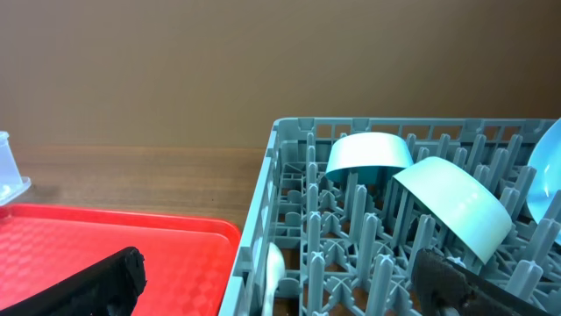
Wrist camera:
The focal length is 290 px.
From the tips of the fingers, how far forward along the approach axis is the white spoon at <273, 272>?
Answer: The white spoon at <273, 272> is 0.129 meters ahead.
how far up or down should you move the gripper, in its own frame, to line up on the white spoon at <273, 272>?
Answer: The gripper should go 0.142 meters down.
